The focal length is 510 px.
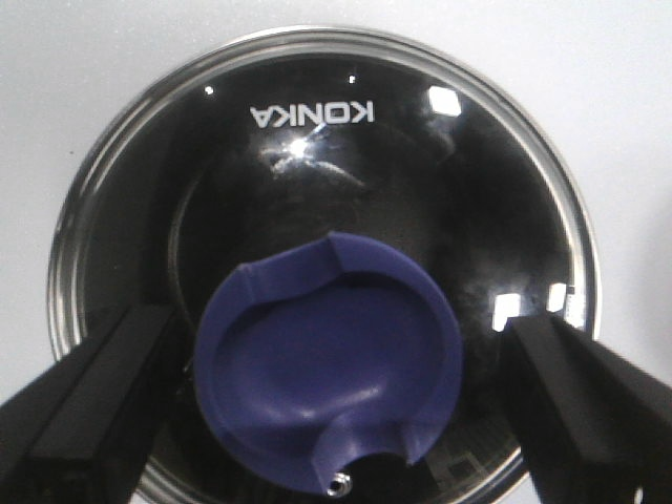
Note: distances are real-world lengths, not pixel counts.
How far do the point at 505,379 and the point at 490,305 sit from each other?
6.1 centimetres

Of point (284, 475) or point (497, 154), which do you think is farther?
point (497, 154)

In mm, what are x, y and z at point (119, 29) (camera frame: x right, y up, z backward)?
(-101, 92, -240)

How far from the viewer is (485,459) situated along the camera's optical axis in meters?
0.173

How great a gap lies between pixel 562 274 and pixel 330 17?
0.506 feet

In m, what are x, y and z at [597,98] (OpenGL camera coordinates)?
(0.124, 0.062, -0.247)

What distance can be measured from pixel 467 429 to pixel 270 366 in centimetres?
8.3

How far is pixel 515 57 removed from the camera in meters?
0.244

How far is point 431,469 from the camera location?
0.171m

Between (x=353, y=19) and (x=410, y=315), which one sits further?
(x=353, y=19)

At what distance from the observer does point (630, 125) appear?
9.80 inches

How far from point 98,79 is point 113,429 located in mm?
210

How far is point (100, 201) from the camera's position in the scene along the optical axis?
161 millimetres

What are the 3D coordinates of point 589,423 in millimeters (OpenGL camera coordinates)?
(38, -29, -78)

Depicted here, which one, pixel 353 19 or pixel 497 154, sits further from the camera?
pixel 353 19

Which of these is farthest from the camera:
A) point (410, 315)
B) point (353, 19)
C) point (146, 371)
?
point (353, 19)

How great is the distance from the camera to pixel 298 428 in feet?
0.400

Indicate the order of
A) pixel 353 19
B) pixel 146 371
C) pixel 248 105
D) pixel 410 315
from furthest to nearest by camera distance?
pixel 353 19, pixel 248 105, pixel 410 315, pixel 146 371

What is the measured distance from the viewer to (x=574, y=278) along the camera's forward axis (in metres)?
0.164

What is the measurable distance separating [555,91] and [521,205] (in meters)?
0.113

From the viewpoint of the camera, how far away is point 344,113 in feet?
0.508

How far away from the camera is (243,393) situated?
12.0 centimetres

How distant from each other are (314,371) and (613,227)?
0.197 meters
